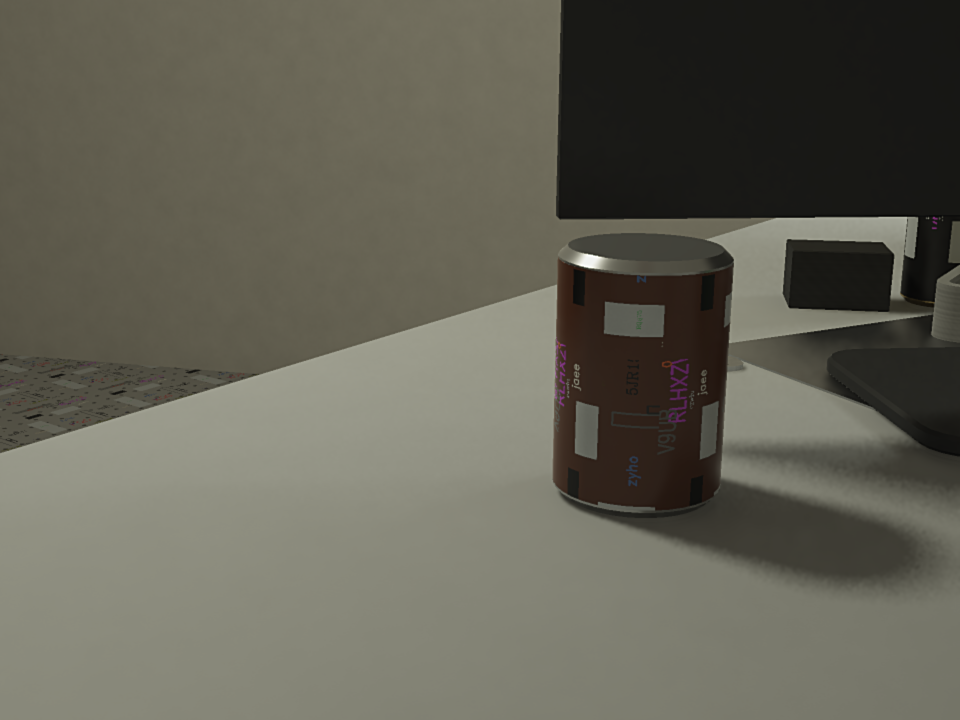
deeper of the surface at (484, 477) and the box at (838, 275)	box at (838, 275)
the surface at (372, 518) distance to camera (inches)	21.4
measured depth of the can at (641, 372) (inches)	20.7
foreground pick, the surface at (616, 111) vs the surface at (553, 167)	surface at (616, 111)
